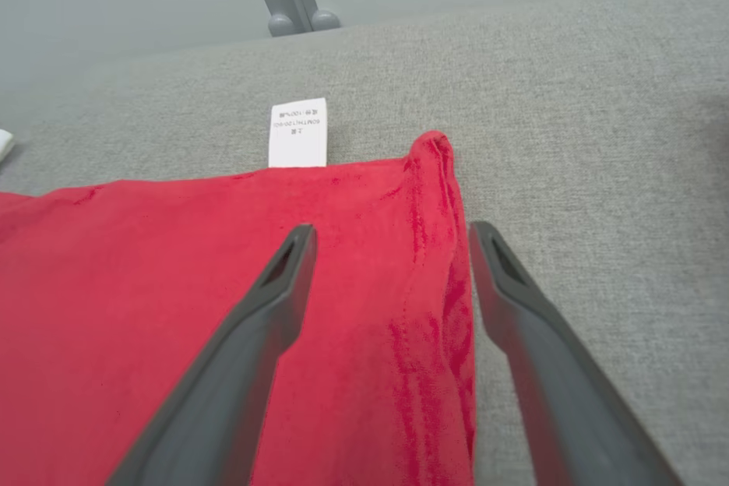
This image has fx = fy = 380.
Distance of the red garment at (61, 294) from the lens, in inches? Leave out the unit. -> 6.0
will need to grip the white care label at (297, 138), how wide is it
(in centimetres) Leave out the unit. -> 2.6
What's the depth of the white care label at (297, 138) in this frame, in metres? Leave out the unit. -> 0.172
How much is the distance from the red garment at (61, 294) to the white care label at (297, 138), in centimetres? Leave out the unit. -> 11.6
